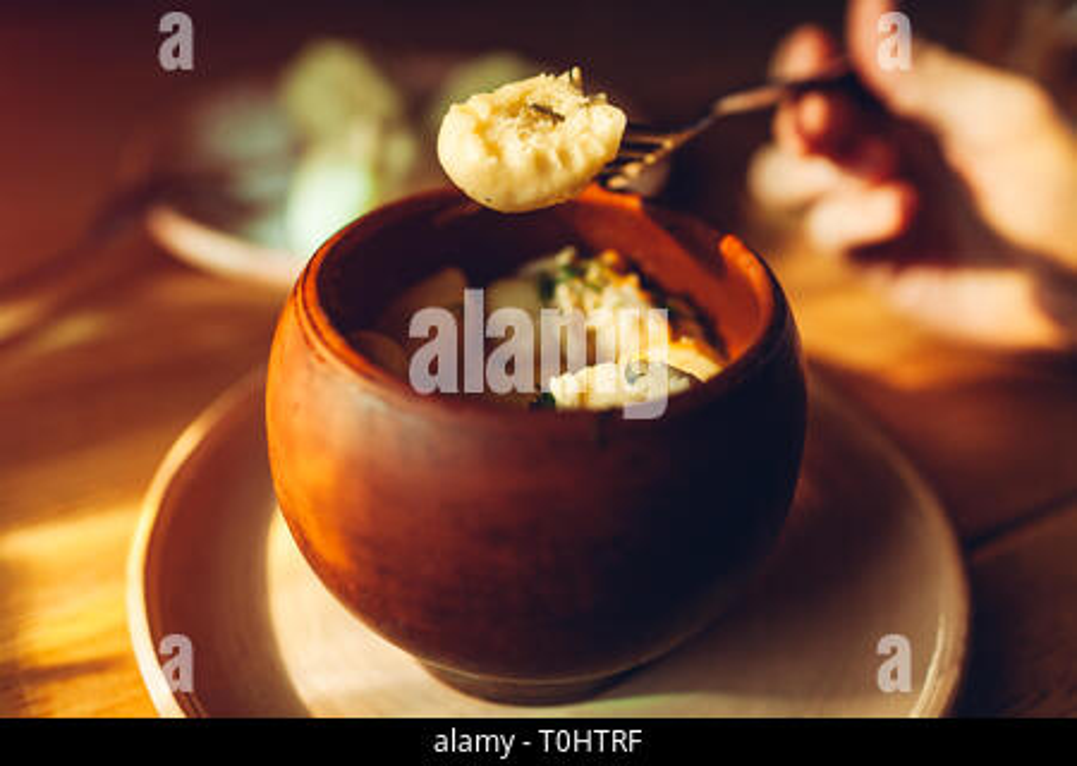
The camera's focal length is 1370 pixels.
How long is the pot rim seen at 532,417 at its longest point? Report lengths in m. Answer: 0.103 m
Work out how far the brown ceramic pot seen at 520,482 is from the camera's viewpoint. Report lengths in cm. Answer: 26.9 cm
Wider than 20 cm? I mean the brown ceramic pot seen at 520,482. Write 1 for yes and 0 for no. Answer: 0
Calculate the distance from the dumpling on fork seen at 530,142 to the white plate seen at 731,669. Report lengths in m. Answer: 0.132 m
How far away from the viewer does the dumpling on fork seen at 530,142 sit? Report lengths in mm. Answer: 313 mm
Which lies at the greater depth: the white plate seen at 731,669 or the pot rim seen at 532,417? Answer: The white plate
